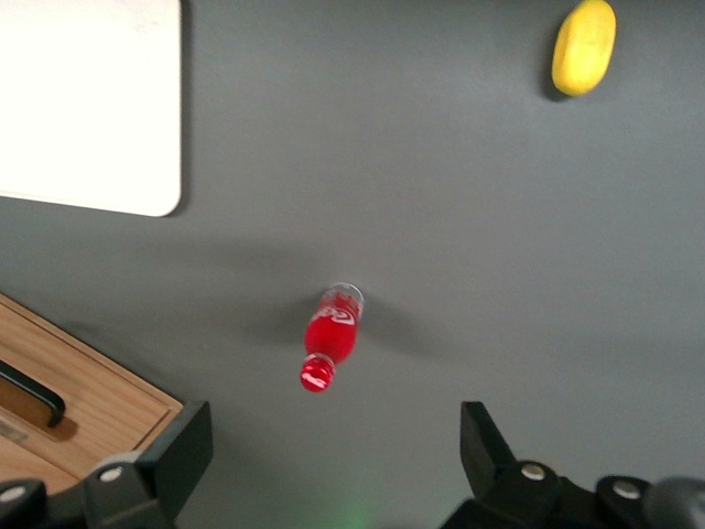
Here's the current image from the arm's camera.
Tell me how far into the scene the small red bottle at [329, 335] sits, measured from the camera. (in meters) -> 0.416 m
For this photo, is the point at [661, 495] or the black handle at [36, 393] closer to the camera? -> the point at [661, 495]
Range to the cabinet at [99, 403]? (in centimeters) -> 52.6 cm
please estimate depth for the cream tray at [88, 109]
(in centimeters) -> 50.2 cm
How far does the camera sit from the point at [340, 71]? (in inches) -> 18.5 in
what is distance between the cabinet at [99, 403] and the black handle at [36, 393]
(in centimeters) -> 8.2 cm
